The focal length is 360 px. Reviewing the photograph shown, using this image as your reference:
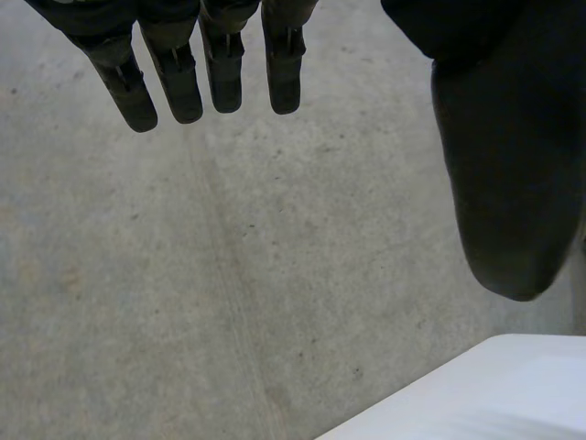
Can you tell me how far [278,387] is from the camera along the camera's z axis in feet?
2.22

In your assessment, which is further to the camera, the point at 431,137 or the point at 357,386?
the point at 431,137

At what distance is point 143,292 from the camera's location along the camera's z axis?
2.025 ft

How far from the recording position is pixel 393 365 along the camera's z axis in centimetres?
79.2

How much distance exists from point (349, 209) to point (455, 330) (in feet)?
1.34

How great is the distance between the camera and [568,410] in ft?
1.74

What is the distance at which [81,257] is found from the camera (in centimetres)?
59.1

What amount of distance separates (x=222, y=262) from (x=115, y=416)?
29.8 cm

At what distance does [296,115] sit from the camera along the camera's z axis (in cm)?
84.4

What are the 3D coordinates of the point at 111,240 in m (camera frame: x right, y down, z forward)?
(-0.314, 0.030, 0.616)

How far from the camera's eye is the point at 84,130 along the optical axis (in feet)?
2.10

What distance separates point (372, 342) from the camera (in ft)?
2.57

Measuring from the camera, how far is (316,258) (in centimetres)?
77.6

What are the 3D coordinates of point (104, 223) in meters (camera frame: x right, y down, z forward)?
(-0.327, 0.000, 0.618)

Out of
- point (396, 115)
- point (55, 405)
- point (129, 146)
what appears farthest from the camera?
point (396, 115)

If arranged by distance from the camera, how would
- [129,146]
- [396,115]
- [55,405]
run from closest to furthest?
[55,405]
[129,146]
[396,115]

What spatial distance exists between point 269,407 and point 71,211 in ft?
1.61

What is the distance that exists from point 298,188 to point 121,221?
36.5 cm

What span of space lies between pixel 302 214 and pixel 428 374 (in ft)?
1.53

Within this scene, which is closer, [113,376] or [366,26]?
[113,376]

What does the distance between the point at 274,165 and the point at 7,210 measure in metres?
0.48

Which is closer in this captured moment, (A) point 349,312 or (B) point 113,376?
(B) point 113,376

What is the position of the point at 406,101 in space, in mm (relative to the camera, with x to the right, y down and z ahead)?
(317, -345, 1014)
